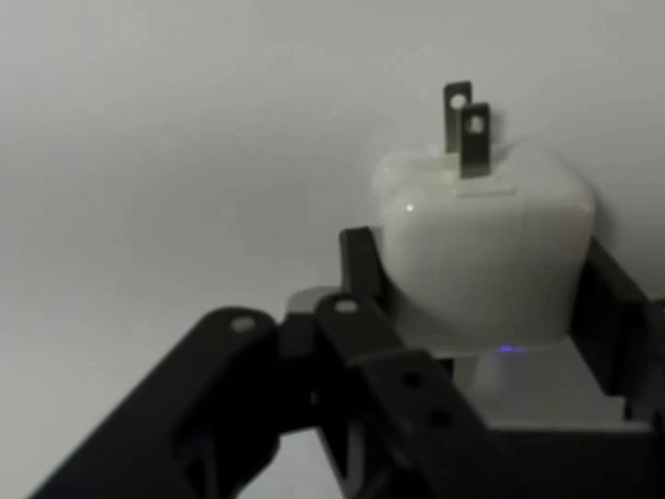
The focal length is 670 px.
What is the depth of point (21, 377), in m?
0.19
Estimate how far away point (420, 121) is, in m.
0.18
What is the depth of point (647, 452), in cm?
9.2
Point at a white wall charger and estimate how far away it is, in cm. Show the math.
Location: (486, 206)
Opposite edges: (475, 103), (494, 350)
Size in pixels = sqrt((494 - 475)**2 + (350 - 103)**2) = 248 px
Real size ~ 5.6 cm
Distance from the camera = focal length * real size / size in pixels = 670 * 5.6 / 248 = 15.1 cm
